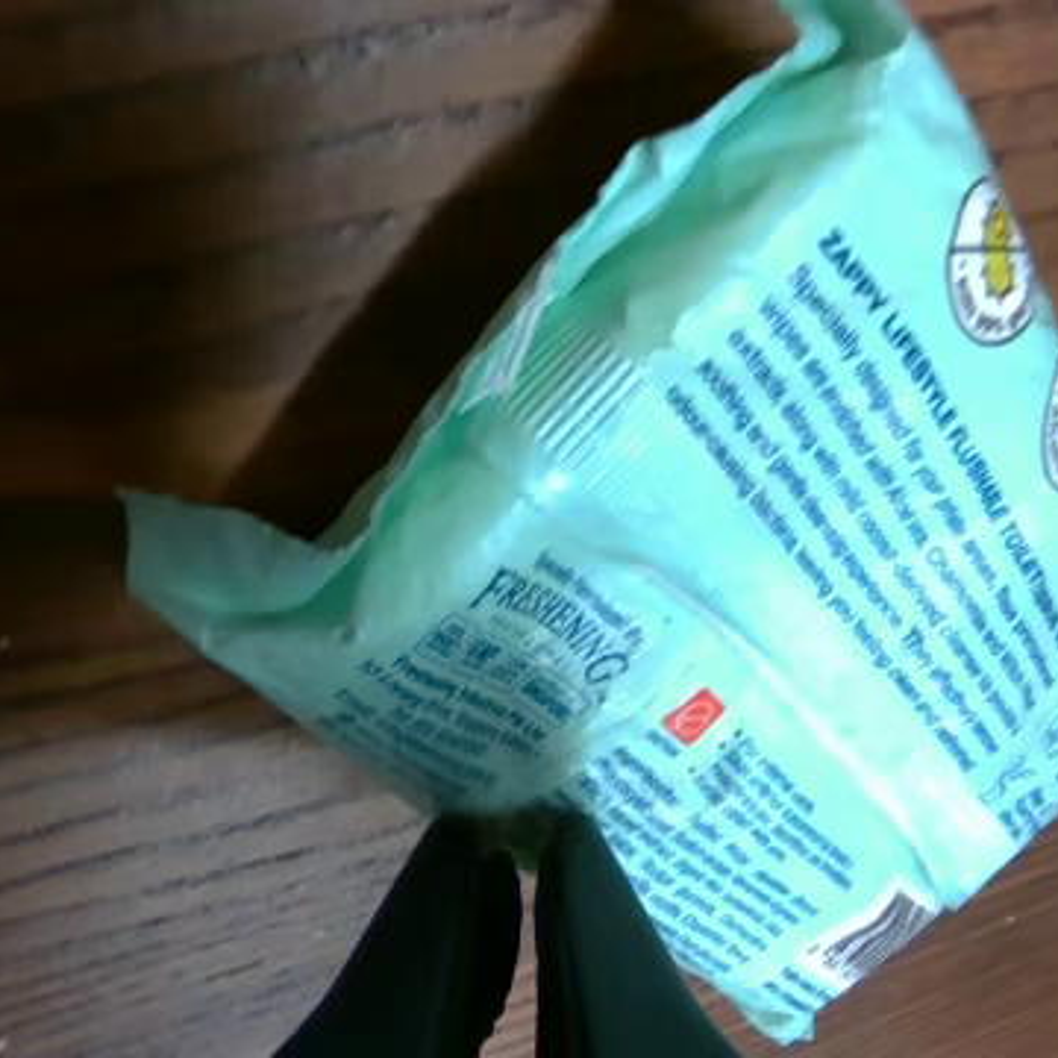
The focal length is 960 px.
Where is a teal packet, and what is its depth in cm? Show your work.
Location: (739, 592)
Edges: (419, 801), (1056, 327)
Apparent span = √((1056 - 419)² + (801 - 327)²) = 794 px
True span ≈ 7.0 cm
Depth = focal length × true span / apparent span = 960 × 7.0 / 794 = 8.5 cm
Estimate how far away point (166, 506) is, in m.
0.09
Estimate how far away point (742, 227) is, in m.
0.07
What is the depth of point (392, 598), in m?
0.07
